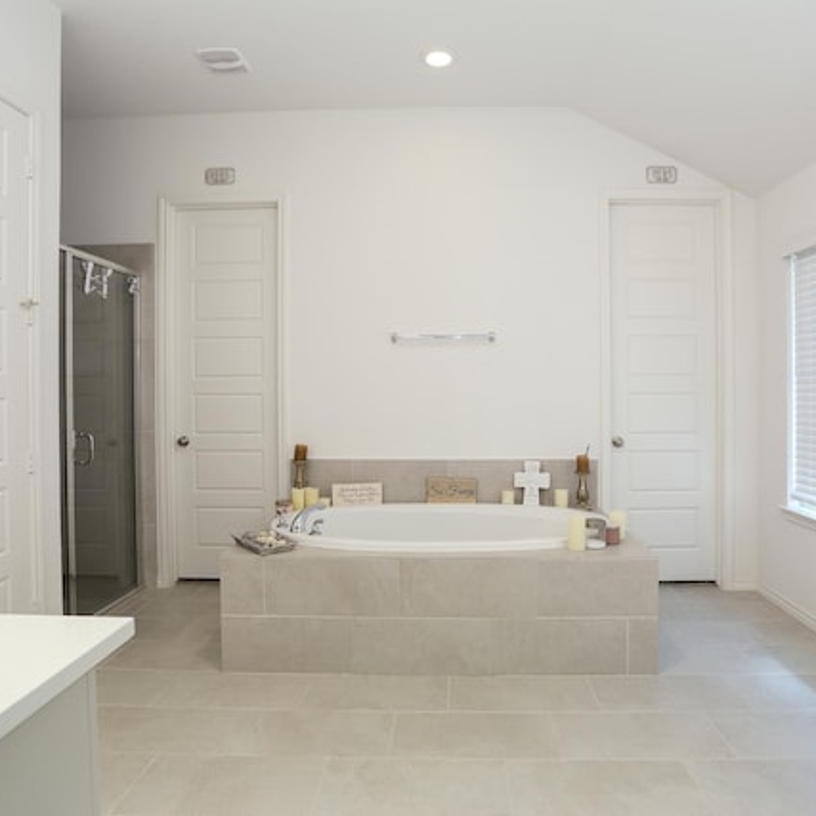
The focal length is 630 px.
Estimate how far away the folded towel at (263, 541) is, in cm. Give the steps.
Edge pixels: (235, 544), (295, 542)
Actual size ~ 26.1 cm
Size in the image = sqrt((295 - 235)**2 + (544 - 542)**2) = 60 px
Distance = focal length * actual size / size in the image = 630 * 26.1 / 60 = 274.1 cm
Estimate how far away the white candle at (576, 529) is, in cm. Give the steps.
Edge pixels: (578, 512), (576, 551)
Actual size ~ 16.7 cm
Size in the image = sqrt((578 - 576)**2 + (551 - 512)**2) = 39 px
Distance = focal length * actual size / size in the image = 630 * 16.7 / 39 = 269.8 cm
